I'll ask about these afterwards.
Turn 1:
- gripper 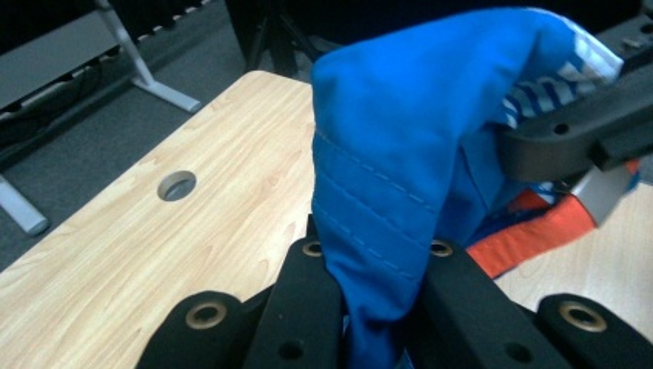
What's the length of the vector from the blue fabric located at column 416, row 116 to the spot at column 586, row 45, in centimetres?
3.6
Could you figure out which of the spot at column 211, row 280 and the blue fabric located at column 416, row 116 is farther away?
spot at column 211, row 280
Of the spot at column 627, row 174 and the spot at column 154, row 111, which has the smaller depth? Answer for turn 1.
spot at column 627, row 174
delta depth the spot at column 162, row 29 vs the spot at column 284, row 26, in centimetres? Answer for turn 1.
67.6
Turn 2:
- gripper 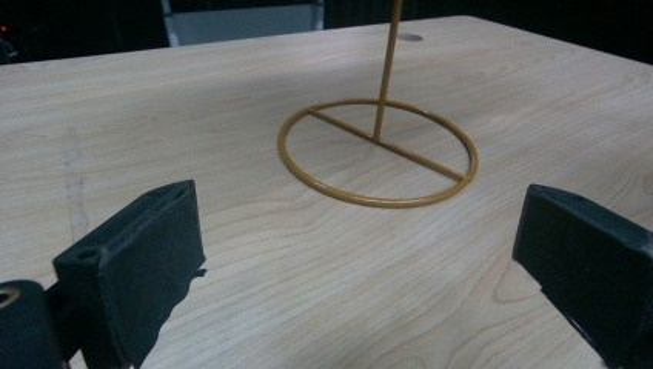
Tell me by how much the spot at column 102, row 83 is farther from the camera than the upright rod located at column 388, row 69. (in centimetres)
11.1
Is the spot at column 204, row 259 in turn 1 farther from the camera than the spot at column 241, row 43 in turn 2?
no
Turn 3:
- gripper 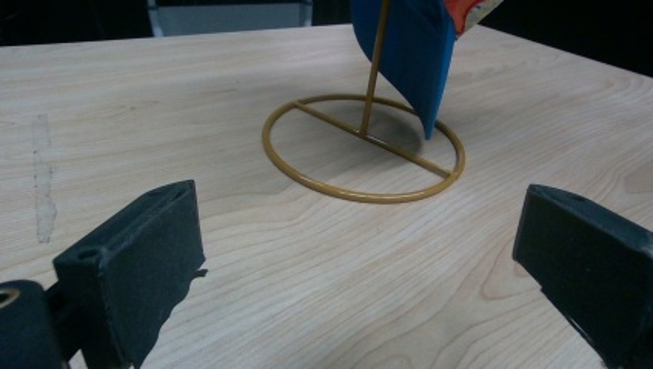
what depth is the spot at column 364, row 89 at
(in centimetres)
35.6
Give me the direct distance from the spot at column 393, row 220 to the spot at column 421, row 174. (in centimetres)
5.5
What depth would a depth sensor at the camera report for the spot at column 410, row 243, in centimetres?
18.5
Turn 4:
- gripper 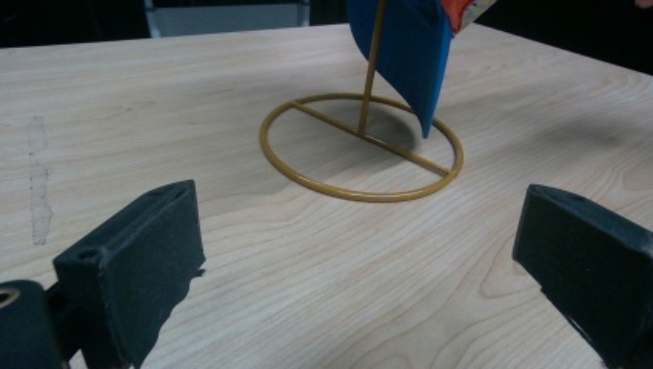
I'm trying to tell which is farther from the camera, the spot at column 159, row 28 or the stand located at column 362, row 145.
spot at column 159, row 28
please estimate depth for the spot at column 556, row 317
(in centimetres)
15.4
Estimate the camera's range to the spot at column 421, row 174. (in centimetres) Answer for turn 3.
23.8
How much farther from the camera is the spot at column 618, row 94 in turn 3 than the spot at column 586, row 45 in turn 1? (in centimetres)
35.2
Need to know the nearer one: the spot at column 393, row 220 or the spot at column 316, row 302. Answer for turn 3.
spot at column 316, row 302
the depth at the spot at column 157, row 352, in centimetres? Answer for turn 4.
12.8
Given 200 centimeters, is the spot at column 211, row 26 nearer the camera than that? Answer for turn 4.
yes
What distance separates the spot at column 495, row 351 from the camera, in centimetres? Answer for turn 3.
14.1
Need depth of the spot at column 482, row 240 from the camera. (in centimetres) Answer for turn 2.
19.7
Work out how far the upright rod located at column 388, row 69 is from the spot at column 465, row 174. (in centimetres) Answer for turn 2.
9.4
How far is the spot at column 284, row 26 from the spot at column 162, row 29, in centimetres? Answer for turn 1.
112.7
